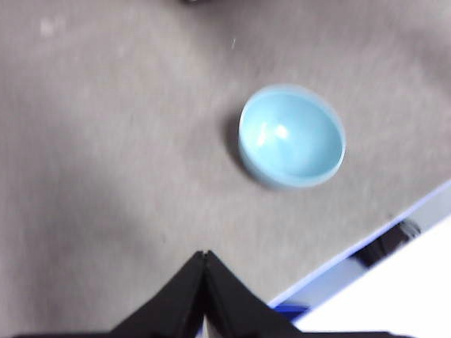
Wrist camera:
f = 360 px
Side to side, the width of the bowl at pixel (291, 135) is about 12.1 cm.
